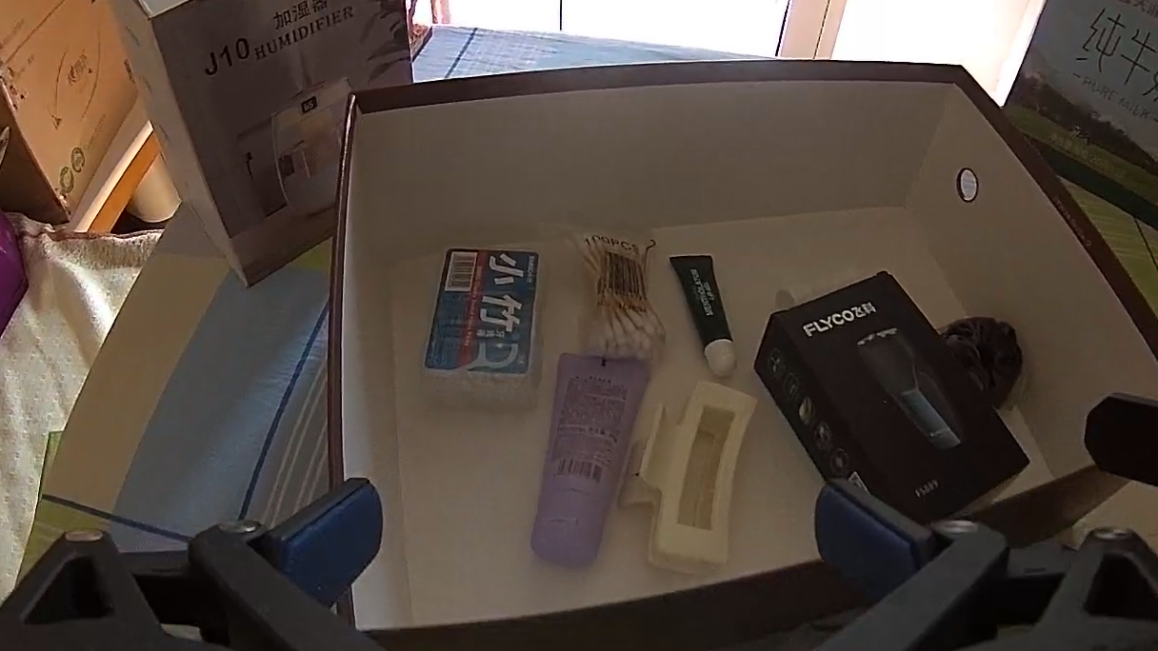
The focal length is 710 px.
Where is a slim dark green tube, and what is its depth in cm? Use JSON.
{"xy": [705, 314], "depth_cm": 37.6}
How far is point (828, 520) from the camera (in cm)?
12.7
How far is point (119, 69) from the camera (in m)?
0.98
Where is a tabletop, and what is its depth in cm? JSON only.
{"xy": [233, 376], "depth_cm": 34.4}
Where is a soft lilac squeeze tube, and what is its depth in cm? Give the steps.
Pixel: (586, 452)
Opposite edges: (545, 456), (625, 468)
Apparent size = sqrt((625 - 545)**2 + (468 - 456)**2) = 81 px
Real size ~ 3.6 cm
Depth = focal length * real size / apparent size = 710 * 3.6 / 81 = 31.6 cm
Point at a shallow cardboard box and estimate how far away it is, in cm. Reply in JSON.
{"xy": [614, 128], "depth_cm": 35.6}
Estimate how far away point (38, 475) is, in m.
0.56
